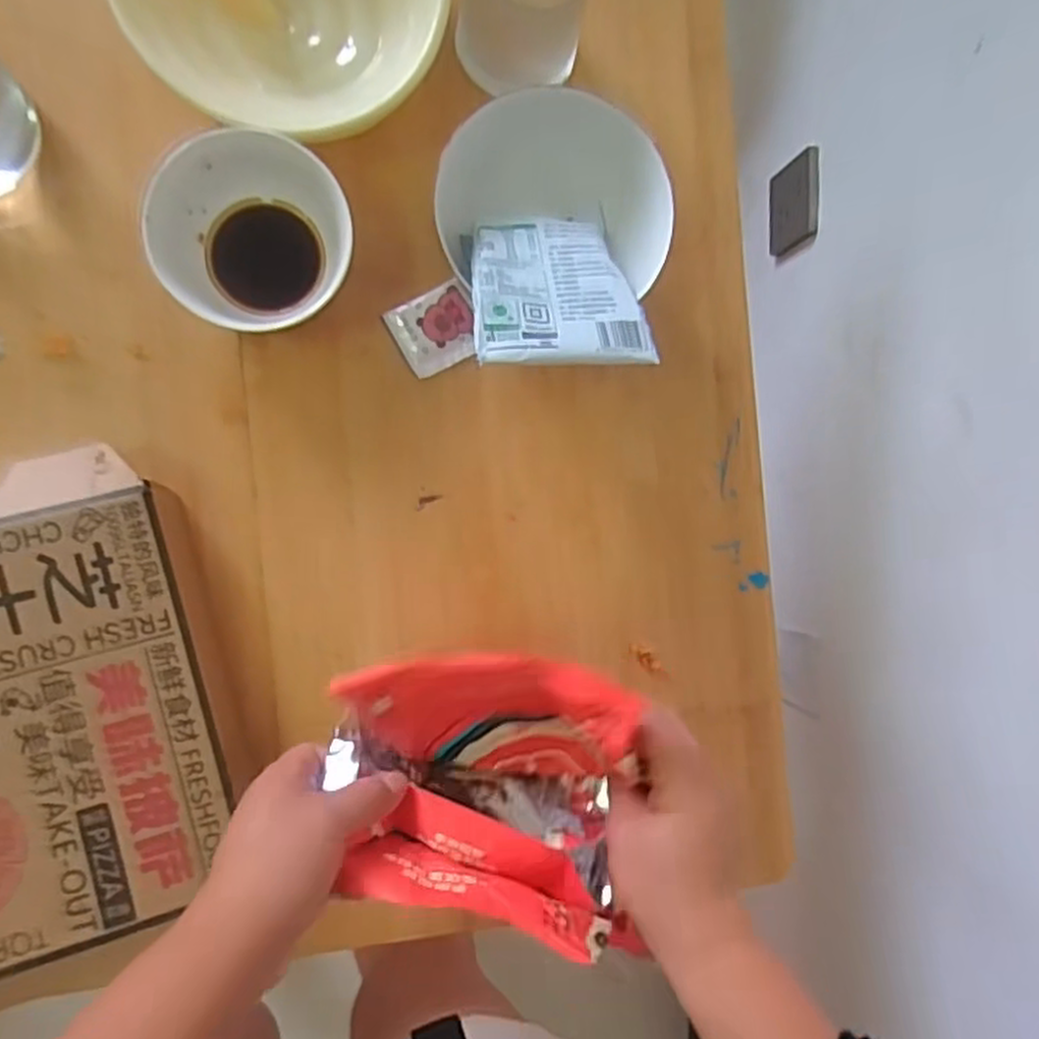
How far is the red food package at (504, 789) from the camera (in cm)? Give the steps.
Opposite edges: (325, 775), (632, 775)
Physical span ≈ 16.1 cm
Span in the image = 632 - 325 = 307 px
Focal length ≈ 770 px
Depth = focal length · physical span / span in the image = 770 · 16.1 / 307 = 40.4 cm
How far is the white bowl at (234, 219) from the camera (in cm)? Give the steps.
Opposite edges: (140, 230), (352, 230)
Physical span ≈ 12.8 cm
Span in the image = 352 - 140 = 212 px
Depth = focal length · physical span / span in the image = 770 · 12.8 / 212 = 46.5 cm
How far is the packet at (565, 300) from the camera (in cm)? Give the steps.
Opposite edges: (471, 304), (641, 304)
Physical span ≈ 9.6 cm
Span in the image = 641 - 471 = 170 px
Depth = focal length · physical span / span in the image = 770 · 9.6 / 170 = 43.5 cm
